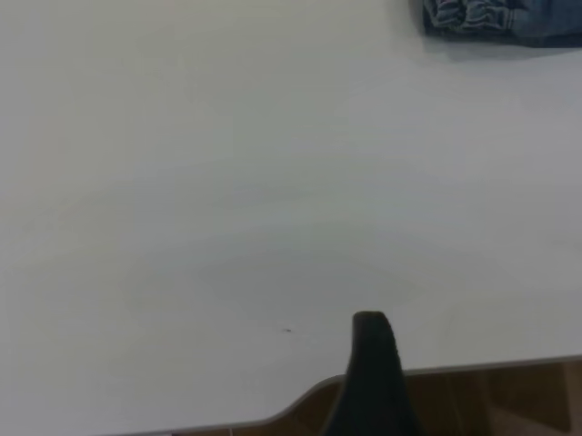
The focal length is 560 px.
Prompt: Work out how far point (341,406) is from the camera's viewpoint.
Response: Maybe 8.9 centimetres.

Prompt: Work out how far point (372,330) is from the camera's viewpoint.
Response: Maybe 11.5 centimetres.

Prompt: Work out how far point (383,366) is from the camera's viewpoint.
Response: Maybe 10.1 centimetres.

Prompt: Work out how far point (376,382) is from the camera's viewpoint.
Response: Maybe 9.5 centimetres.

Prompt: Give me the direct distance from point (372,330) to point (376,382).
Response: Roughly 2.0 centimetres in a straight line.

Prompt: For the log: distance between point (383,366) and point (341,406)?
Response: 1.5 centimetres or so.

